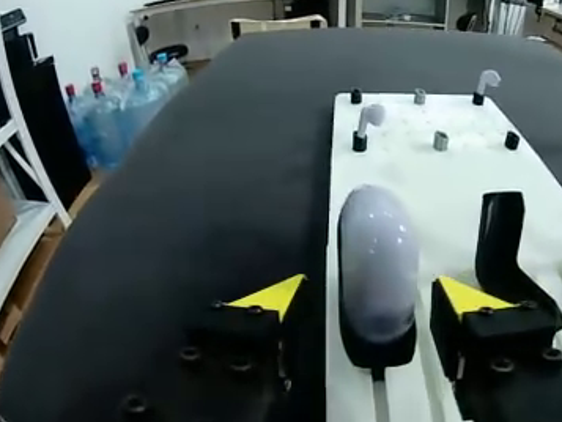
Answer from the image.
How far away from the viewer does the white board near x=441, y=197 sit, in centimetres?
18.1cm.
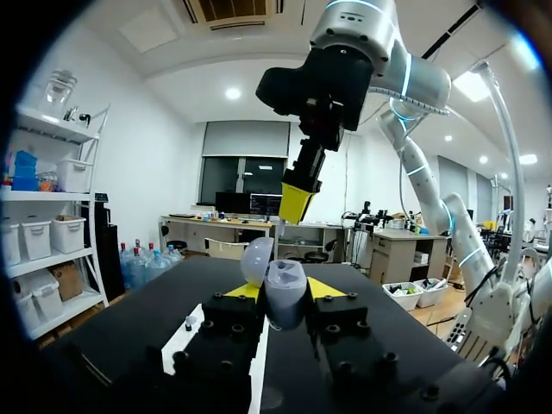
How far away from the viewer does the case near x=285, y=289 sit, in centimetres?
9.6cm.
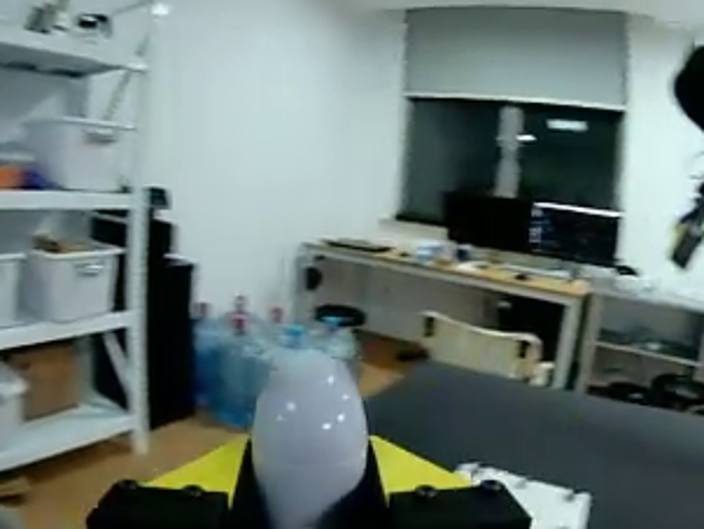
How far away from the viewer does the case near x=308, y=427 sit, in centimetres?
9.8cm.
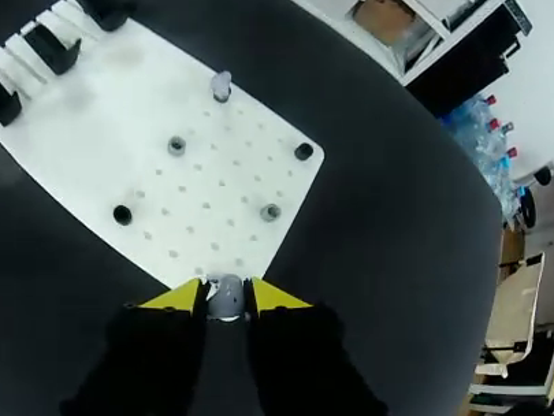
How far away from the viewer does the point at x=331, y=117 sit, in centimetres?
27.1cm.
